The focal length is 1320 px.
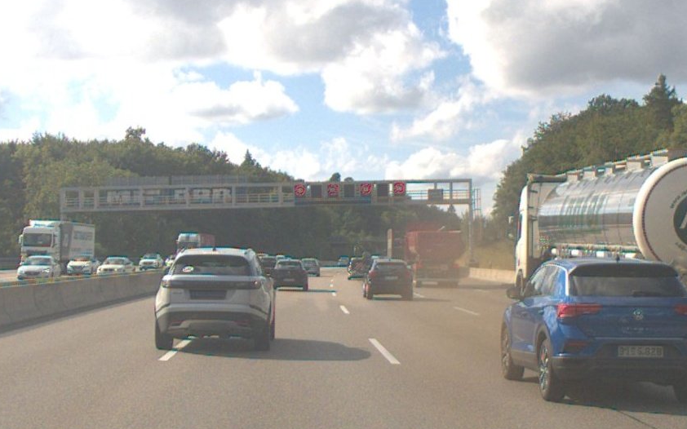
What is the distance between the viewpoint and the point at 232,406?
13.6 metres

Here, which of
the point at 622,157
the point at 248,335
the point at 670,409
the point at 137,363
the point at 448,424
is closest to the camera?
the point at 448,424

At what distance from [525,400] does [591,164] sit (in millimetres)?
19624

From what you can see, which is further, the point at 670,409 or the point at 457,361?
the point at 457,361

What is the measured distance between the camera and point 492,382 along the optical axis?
16.6 m

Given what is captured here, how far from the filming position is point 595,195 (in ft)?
98.3

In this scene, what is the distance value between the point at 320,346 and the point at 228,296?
3.39 meters

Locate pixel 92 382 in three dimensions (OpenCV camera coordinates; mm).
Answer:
(-3050, 1940, 15907)

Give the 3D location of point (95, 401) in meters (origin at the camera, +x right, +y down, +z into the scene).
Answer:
(-2.61, 1.88, 13.81)

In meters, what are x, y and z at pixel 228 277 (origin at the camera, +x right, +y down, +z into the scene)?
(-1.73, 0.90, 19.83)

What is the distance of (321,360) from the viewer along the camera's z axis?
1971 centimetres

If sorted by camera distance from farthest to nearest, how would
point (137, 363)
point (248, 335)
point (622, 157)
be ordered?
point (622, 157), point (248, 335), point (137, 363)

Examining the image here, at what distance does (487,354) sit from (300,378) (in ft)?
17.5

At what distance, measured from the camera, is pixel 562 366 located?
46.1ft

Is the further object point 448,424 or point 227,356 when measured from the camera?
point 227,356

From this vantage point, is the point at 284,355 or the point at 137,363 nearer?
the point at 137,363

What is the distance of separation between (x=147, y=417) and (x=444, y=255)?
6022 centimetres

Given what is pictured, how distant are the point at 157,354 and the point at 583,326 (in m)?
9.09

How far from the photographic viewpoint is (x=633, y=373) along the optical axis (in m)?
12.9

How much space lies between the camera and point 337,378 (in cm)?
1683

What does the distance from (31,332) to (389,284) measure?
2457 cm

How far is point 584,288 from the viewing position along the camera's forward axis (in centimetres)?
1354

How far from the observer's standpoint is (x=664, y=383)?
1306 centimetres
